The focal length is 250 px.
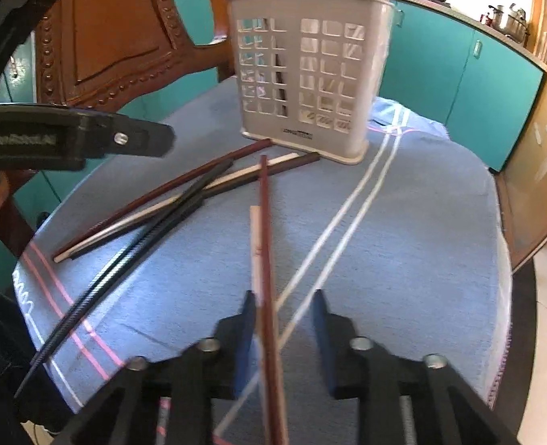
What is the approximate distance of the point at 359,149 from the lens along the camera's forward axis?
8.67 inches

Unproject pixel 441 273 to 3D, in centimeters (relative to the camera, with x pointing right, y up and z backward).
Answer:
(11.7, -3.4, -14.2)

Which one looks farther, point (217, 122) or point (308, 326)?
point (217, 122)

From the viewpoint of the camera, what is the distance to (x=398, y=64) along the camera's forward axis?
1022 millimetres

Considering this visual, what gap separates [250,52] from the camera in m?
0.187

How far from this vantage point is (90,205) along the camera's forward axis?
0.188m

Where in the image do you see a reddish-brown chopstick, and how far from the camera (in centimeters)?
(265, 231), 16.2 centimeters

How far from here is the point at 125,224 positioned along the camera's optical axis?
0.172 m

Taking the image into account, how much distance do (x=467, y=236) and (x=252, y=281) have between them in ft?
0.575

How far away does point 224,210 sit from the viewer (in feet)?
0.601

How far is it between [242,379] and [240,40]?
0.244m

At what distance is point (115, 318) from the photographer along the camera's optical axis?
12.4 centimetres

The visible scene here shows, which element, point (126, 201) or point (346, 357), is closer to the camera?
point (346, 357)

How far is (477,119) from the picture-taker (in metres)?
0.913

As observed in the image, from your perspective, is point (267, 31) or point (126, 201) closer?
point (267, 31)

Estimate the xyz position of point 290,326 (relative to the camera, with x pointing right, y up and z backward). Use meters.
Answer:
(0.009, -0.056, -0.126)

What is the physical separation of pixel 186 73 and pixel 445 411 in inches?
13.86

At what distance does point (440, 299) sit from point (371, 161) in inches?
5.75
